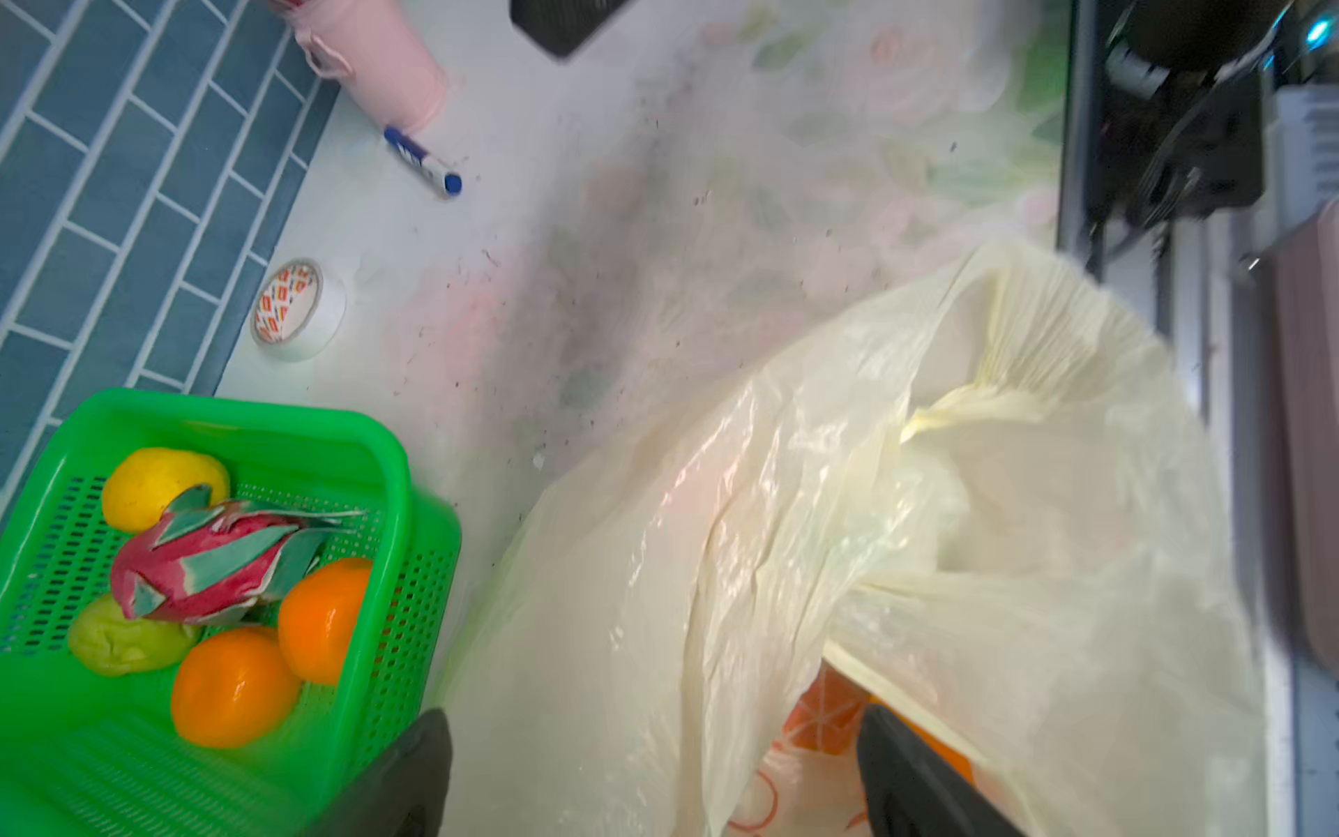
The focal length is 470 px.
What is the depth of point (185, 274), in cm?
48.0
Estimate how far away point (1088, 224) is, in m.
0.273
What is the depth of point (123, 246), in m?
0.436
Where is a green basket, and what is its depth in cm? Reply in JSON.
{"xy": [100, 771], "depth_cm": 33.0}
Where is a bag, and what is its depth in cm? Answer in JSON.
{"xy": [750, 556], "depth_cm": 14.5}
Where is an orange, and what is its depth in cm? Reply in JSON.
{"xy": [234, 690], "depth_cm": 31.7}
